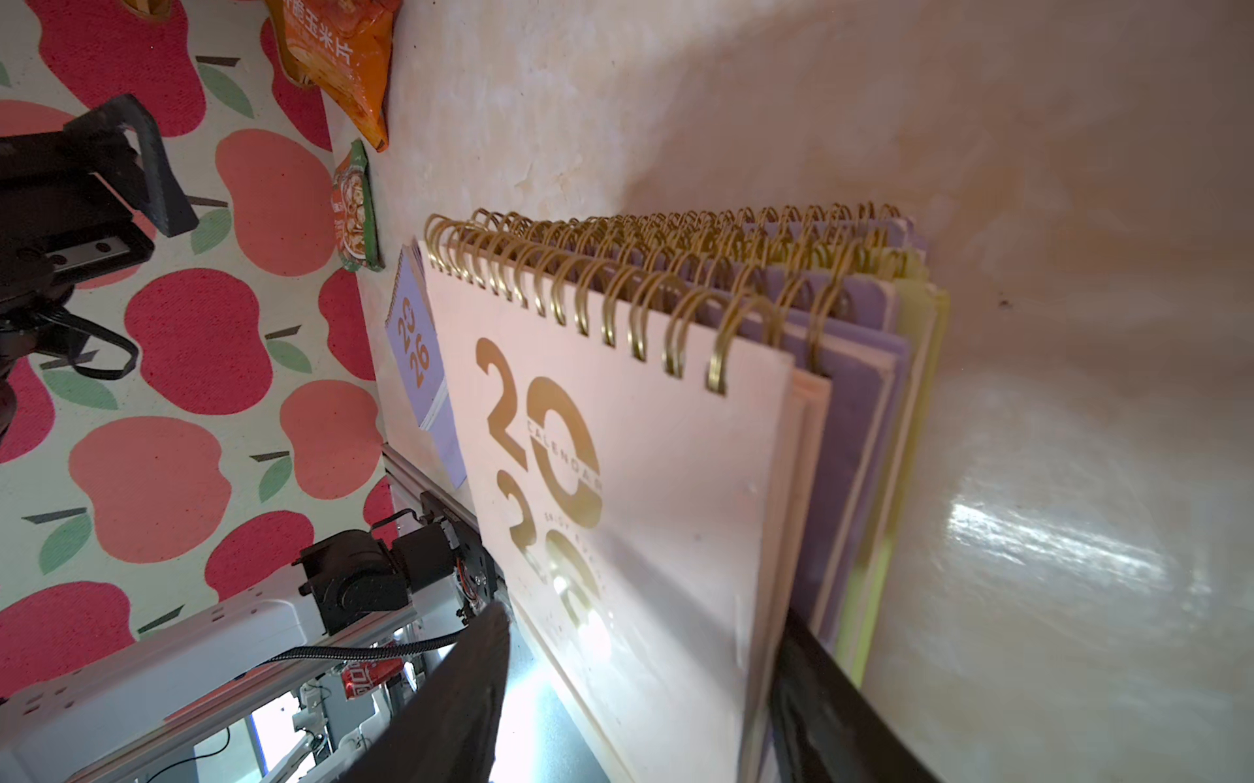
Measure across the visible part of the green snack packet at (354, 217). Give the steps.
Physical size: about 13.1 cm
Opposite edges: (346, 157), (362, 266)
Size in pixels = sqrt((362 - 346)^2 + (266 - 157)^2) = 110 px
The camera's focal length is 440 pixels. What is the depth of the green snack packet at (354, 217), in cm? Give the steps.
Depth = focal length * physical size / size in pixels = 440 * 13.1 / 110 = 52.4 cm
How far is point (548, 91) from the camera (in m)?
0.255
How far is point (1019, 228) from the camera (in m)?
0.123
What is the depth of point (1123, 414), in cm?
11.5
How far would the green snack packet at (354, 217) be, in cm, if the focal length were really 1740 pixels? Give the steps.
Depth = focal length * physical size / size in pixels = 1740 * 13.1 / 110 = 207.2 cm
